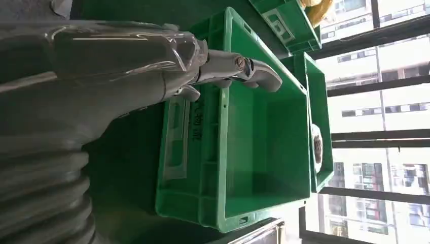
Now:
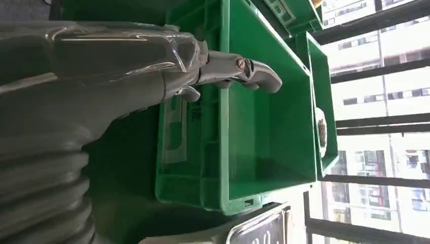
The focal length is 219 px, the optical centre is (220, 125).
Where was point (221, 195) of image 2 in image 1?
[218, 213]
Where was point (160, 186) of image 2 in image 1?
[161, 201]
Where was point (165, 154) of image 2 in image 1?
[166, 170]
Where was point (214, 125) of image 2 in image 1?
[213, 147]
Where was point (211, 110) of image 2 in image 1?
[211, 133]
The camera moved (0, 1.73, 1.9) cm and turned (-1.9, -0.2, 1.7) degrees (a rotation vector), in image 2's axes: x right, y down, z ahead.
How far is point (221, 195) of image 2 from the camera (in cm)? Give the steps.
Match in image 1: (218, 213)
Lens distortion: small
Without the rotation = (218, 213) rotated by (1.9, 0.2, -1.7) degrees = (221, 205)
Shift in y = 205 − 195 = 10 px
Pixels from centre = 205 − 125 = 80 px
Depth = (focal length × move down − pixels from centre × move ahead) ÷ shift = (219 × 1.73 − 80 × 1.9) ÷ 10 = (378.87 − 152) ÷ 10 = 226.87 ÷ 10 = 22.7 cm
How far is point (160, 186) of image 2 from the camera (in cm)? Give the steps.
Match in image 1: (161, 201)
Lens distortion: small
Without the rotation = (161, 201) rotated by (1.9, 0.2, -1.7) degrees = (165, 195)
Shift in y = 195 − 186 = 9 px, too small to triangulate
Estimated depth ≈ 28.1 cm
